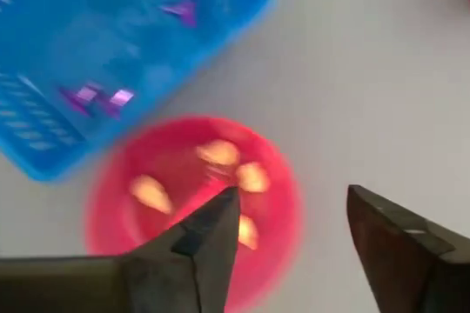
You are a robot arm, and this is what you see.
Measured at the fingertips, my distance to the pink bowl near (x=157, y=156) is 0.113m.
